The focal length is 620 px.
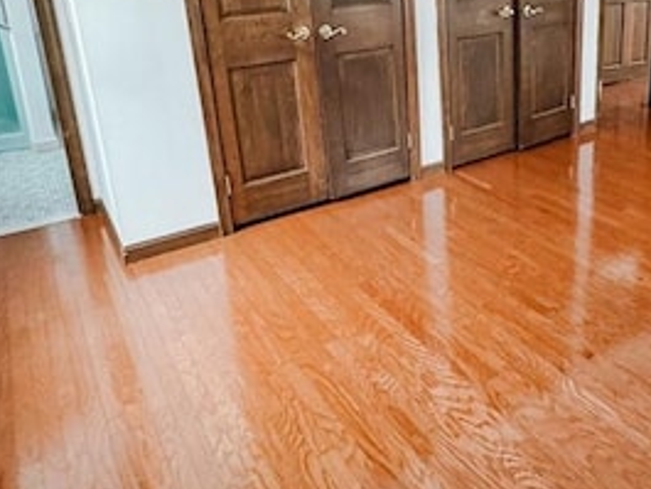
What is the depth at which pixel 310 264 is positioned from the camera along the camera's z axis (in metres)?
2.91

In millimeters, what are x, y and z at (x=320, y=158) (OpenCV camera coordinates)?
(3, -474, 3328)

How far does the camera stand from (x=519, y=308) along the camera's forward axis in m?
2.38

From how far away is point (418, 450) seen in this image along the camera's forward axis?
187cm

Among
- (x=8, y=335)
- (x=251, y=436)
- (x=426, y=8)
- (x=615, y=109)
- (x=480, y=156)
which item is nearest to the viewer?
(x=251, y=436)

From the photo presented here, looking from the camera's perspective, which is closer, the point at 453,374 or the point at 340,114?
the point at 453,374

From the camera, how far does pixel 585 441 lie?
1780 millimetres

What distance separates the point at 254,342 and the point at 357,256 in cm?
67

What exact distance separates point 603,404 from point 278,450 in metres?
0.96

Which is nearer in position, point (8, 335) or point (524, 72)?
point (8, 335)

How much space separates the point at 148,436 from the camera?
6.95 ft

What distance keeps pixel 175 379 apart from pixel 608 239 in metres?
1.88

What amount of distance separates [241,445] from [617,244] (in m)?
1.78

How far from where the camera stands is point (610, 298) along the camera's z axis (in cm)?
234

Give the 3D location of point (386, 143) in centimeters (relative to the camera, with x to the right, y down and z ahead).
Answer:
(37, -58, 348)

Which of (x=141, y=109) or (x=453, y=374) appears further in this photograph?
(x=141, y=109)

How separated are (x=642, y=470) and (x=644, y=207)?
68.1 inches

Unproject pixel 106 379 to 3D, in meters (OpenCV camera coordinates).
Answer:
(-0.68, 0.41, 2.40)

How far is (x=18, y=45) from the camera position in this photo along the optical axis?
4652 millimetres

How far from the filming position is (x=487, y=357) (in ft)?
7.09

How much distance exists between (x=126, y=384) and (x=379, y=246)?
1.16 metres

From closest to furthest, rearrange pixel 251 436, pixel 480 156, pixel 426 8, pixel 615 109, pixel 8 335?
pixel 251 436
pixel 8 335
pixel 426 8
pixel 480 156
pixel 615 109

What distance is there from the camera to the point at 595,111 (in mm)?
4158
